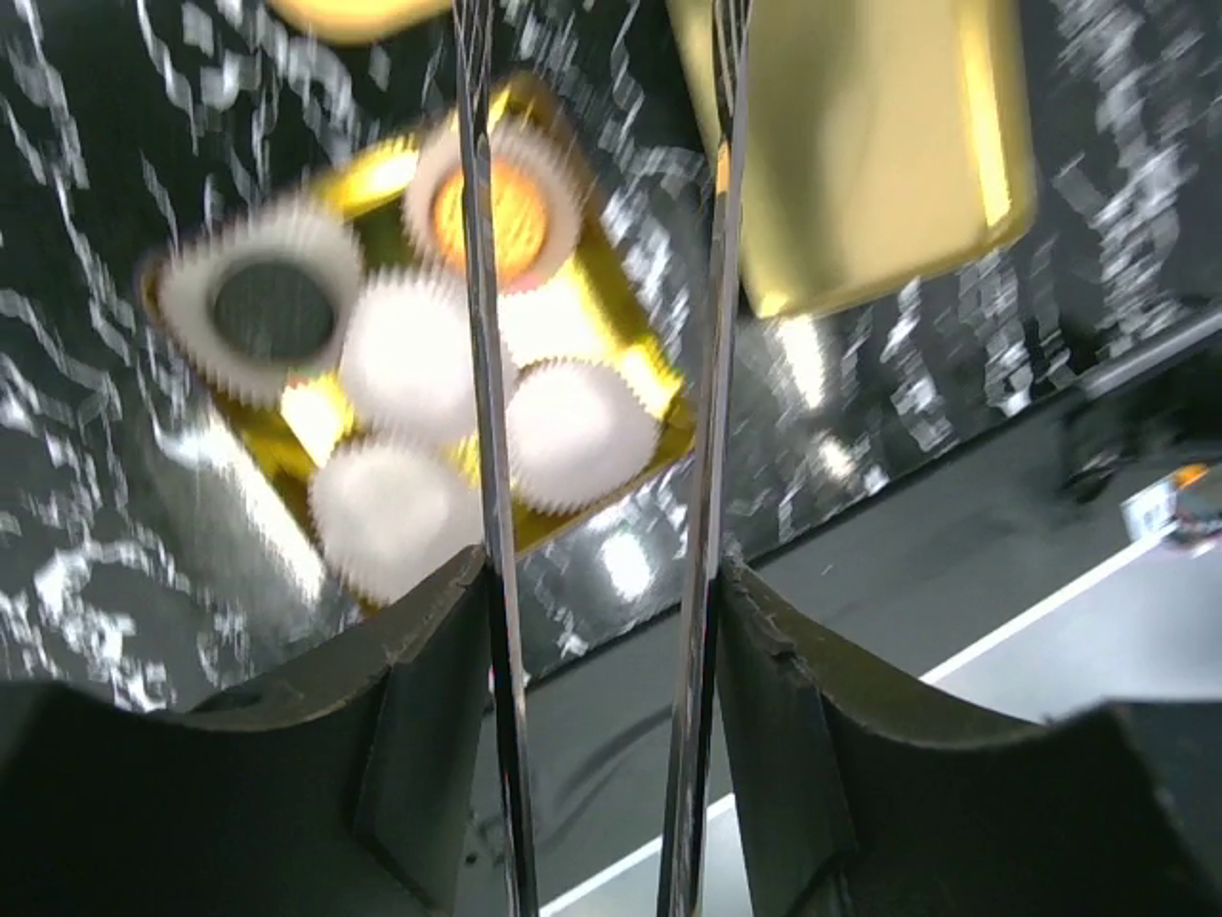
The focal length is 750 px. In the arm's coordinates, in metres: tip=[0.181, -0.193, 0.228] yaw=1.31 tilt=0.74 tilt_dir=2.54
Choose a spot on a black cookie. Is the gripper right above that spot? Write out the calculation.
Black cookie: pixel (273, 308)
Where the gripper would land: (481, 437)
Offset right in the image ≈ -0.083 m
Offset up in the image ≈ 0.054 m
Image right, in the arm's axes = (cos(yaw), sin(yaw)) = (cos(1.31), sin(1.31)) = (0.258, 0.966)
Image up, in the arm's axes = (-sin(yaw), cos(yaw)) = (-0.966, 0.258)
Move = offset right × image right + offset up × image up = -0.083 × (0.258, 0.966) + 0.054 × (-0.966, 0.258) = (-0.074, -0.066) m
Target = tip + move = (0.181, -0.193) + (-0.074, -0.066) = (0.107, -0.259) m
Distance to move = √((-0.074)² + (-0.066)²) = 0.099 m
Lined up (within 0.02 m)? 0.099 ≥ 0.02, so no
